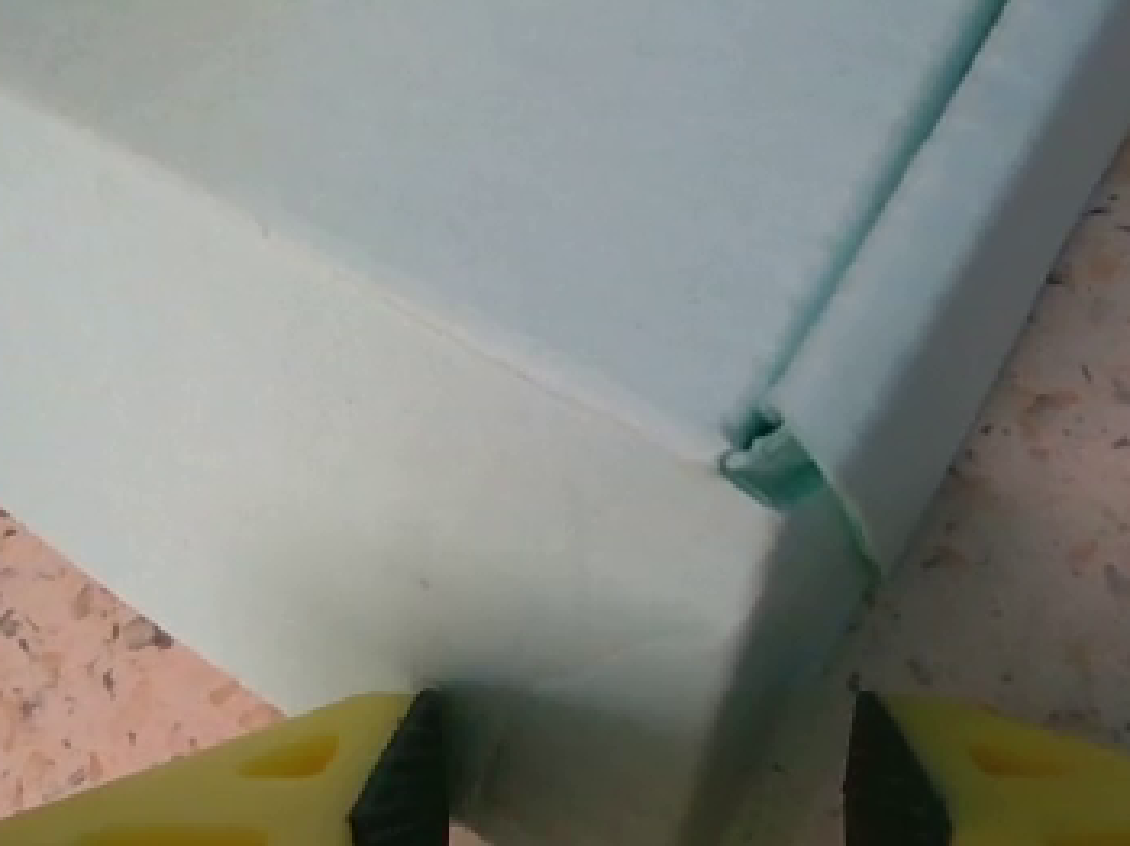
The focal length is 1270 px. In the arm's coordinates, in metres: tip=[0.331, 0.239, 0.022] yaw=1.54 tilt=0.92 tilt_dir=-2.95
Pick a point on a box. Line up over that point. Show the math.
Box: at (453, 156)
Going straight down, the gripper lands at: (646, 760)
Gap right in the image ≈ -0.002 m
Gap up in the image ≈ 0.033 m
Image right, in the arm's axes = (cos(yaw), sin(yaw)) = (cos(1.54), sin(1.54)) = (0.031, 1.000)
Image up, in the arm's axes = (-sin(yaw), cos(yaw)) = (-1.000, 0.031)
Move = gap right × image right + gap up × image up = -0.002 × (0.031, 1.000) + 0.033 × (-1.000, 0.031) = (-0.033, -0.001) m
Target = tip + move = (0.331, 0.239) + (-0.033, -0.001) = (0.298, 0.238) m
Distance to move = √((-0.033)² + (-0.001)²) = 0.033 m
Already lined up (within 0.02 m)? 0.033 ≥ 0.02, so no
